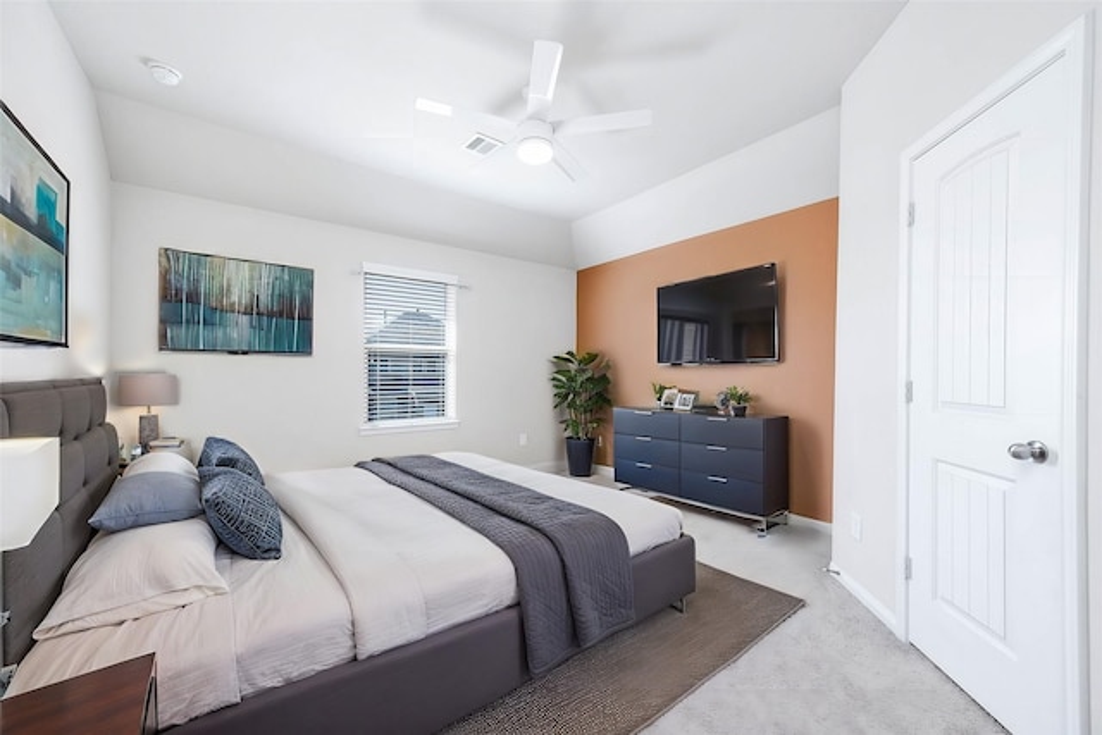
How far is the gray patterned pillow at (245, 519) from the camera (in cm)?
164.9
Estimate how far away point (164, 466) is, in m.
2.065
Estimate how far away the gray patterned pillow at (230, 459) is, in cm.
243.2
